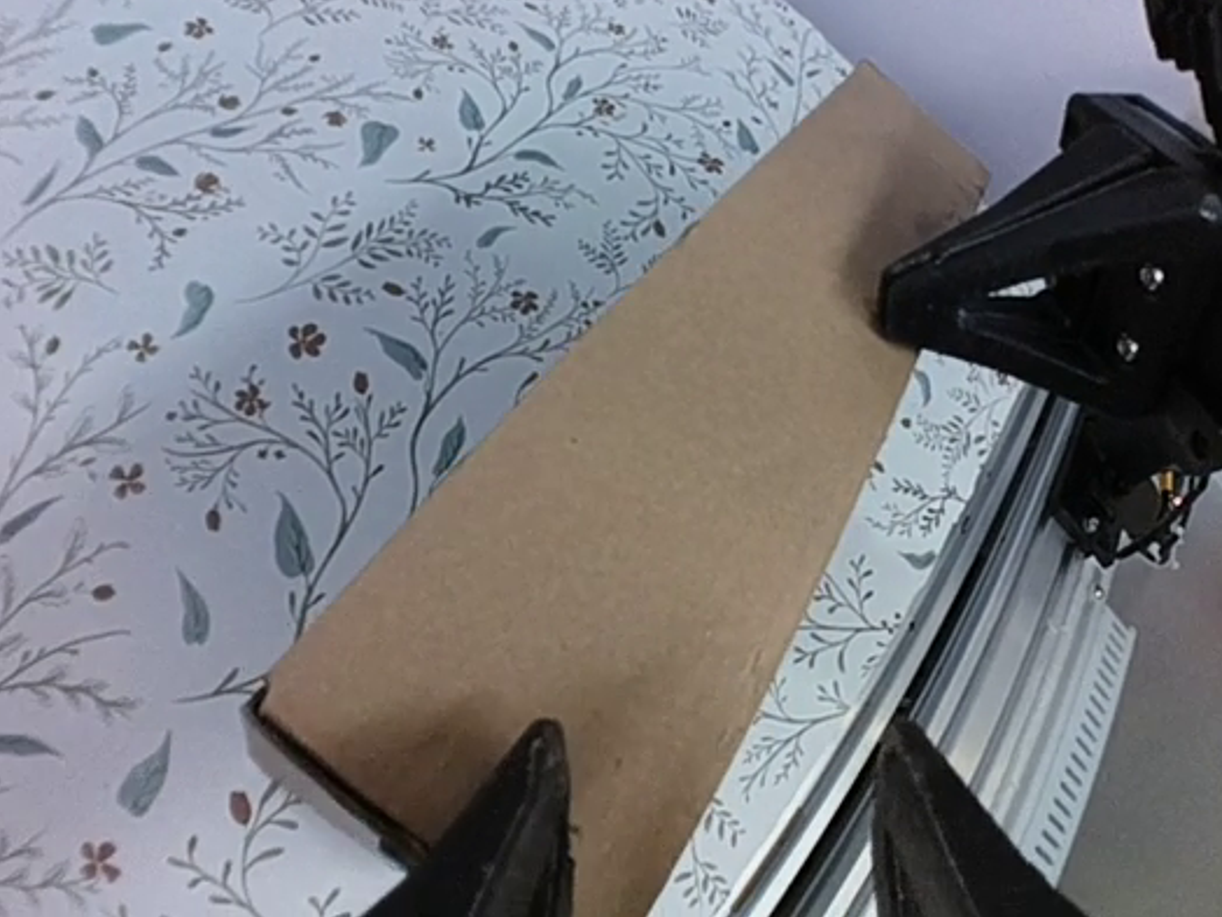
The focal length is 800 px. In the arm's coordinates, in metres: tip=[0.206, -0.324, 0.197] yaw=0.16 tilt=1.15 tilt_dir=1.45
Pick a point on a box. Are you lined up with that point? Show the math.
Box: pixel (689, 460)
Going straight down, the gripper lands at: (664, 772)
Offset right in the image ≈ 0.002 m
Offset up in the image ≈ 0.052 m
Image right, in the arm's axes = (cos(yaw), sin(yaw)) = (cos(0.16), sin(0.16)) = (0.987, 0.159)
Image up, in the arm's axes = (-sin(yaw), cos(yaw)) = (-0.159, 0.987)
Move = offset right × image right + offset up × image up = 0.002 × (0.987, 0.159) + 0.052 × (-0.159, 0.987) = (-0.006, 0.052) m
New position = tip + move = (0.206, -0.324) + (-0.006, 0.052) = (0.200, -0.272) m
Length of the move = √((-0.006)² + 0.052²) = 0.052 m
Lined up (within 0.02 m)? 0.052 ≥ 0.02, so no
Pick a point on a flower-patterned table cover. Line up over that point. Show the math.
Flower-patterned table cover: pixel (357, 94)
Going straight down, the gripper lands at: (664, 772)
Offset right in the image ≈ -0.103 m
Offset up in the image ≈ 0.313 m
Image right, in the arm's axes = (cos(yaw), sin(yaw)) = (cos(0.16), sin(0.16)) = (0.987, 0.159)
Image up, in the arm's axes = (-sin(yaw), cos(yaw)) = (-0.159, 0.987)
Move = offset right × image right + offset up × image up = -0.103 × (0.987, 0.159) + 0.313 × (-0.159, 0.987) = (-0.151, 0.293) m
New position = tip + move = (0.206, -0.324) + (-0.151, 0.293) = (0.055, -0.031) m
Length of the move = √((-0.151)² + 0.293²) = 0.330 m
Lined up to begin with (within 0.02 m)? 0.330 ≥ 0.02, so no
